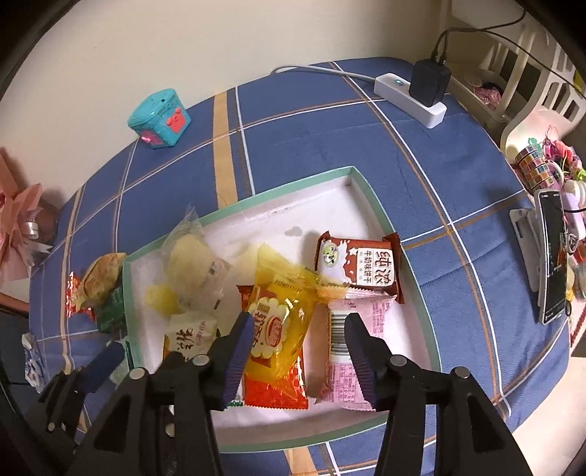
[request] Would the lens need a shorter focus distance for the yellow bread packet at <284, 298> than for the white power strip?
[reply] Yes
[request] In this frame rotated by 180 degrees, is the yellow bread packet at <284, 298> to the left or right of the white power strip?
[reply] Right
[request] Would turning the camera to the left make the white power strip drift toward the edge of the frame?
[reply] Yes
